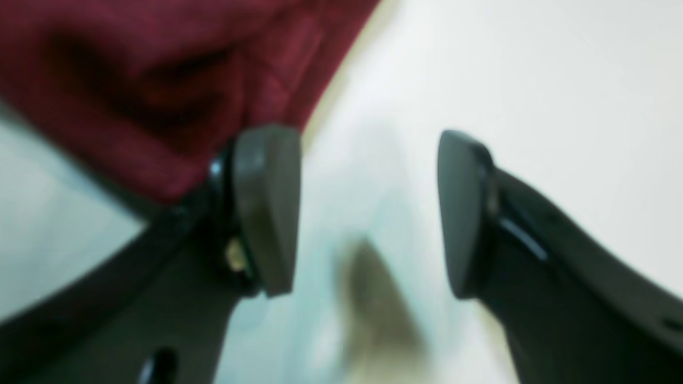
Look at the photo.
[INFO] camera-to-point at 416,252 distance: 0.130m
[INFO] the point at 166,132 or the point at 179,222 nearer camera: the point at 179,222
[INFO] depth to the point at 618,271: 0.061m
